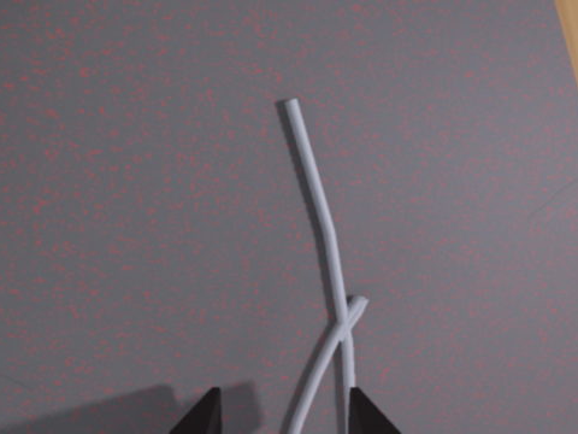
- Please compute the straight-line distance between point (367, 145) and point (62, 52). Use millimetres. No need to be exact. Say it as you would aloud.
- one hundred four millimetres
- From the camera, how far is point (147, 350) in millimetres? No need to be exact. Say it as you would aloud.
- one hundred fifty-three millimetres
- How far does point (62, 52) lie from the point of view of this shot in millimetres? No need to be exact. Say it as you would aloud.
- one hundred thirty-eight millimetres
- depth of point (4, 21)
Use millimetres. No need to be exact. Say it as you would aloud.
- one hundred thirty-three millimetres
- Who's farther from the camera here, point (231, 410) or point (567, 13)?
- point (567, 13)
